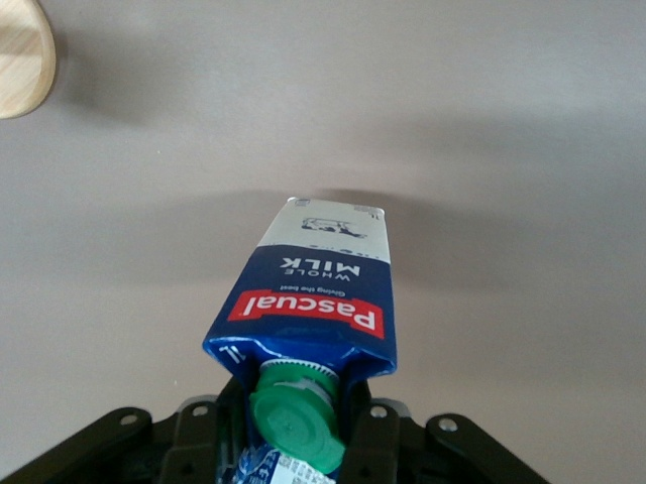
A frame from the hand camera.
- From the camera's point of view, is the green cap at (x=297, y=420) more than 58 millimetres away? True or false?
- True
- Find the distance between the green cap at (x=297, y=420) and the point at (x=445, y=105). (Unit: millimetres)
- 307 millimetres
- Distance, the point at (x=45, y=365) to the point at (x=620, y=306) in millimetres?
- 644 millimetres
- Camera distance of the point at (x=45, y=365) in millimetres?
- 462 millimetres
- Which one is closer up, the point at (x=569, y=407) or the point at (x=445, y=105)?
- The point at (x=445, y=105)
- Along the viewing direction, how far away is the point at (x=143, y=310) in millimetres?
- 430 millimetres
